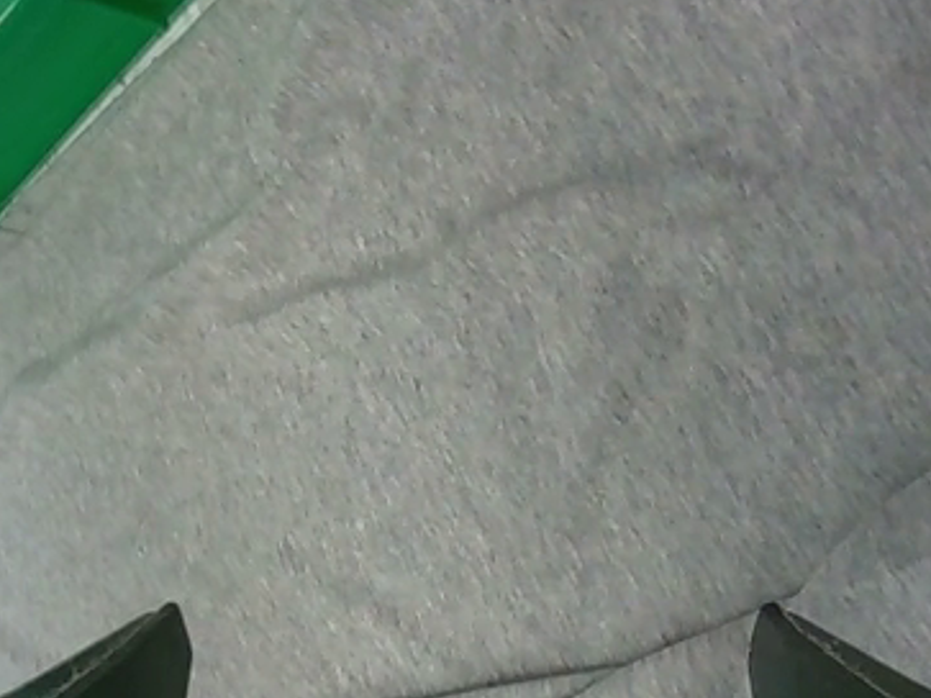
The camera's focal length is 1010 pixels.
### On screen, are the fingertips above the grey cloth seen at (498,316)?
No.

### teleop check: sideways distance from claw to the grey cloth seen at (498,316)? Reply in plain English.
The left/right displacement of the grey cloth seen at (498,316) relative to the tool tip is 0.8 cm right.

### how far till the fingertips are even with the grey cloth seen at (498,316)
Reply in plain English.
Depth-wise, along the approach, the grey cloth seen at (498,316) lies in front of the fingers by 13.5 cm.

